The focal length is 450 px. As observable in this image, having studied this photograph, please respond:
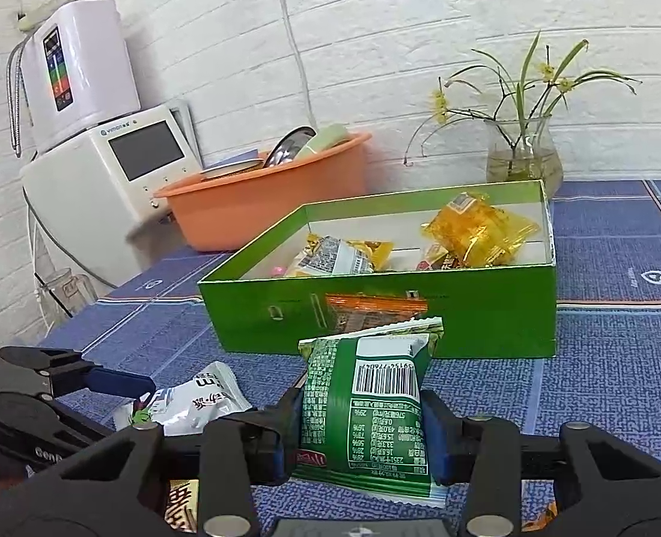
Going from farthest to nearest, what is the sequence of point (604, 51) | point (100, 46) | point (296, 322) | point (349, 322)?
point (100, 46) > point (604, 51) > point (296, 322) > point (349, 322)

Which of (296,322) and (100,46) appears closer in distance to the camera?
(296,322)

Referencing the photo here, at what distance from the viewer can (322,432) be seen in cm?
11.8

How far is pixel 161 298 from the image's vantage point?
57.0cm

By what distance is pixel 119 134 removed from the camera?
789mm

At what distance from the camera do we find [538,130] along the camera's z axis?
0.53 metres

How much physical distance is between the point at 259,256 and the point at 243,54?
1.790ft

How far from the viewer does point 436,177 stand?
2.426ft

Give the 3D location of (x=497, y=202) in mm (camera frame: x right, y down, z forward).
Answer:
(173, -70, 440)

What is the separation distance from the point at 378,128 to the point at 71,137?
637 mm

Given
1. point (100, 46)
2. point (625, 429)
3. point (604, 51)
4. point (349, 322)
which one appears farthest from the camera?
point (100, 46)

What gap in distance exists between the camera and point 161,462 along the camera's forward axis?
0.08m

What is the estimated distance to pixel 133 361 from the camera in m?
0.42

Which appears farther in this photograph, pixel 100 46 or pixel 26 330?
pixel 26 330

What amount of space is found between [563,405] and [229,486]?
0.23 metres

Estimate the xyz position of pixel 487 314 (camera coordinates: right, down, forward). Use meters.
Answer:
(0.100, 0.029, 0.275)

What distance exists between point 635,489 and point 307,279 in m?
0.27

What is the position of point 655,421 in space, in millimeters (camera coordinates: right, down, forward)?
(179, 84, 190)

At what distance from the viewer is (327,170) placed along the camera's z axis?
1.980 ft

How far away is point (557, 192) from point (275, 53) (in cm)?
55.6

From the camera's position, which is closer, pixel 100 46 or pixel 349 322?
pixel 349 322

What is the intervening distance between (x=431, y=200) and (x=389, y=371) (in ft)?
1.22

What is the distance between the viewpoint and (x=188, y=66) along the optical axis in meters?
0.87
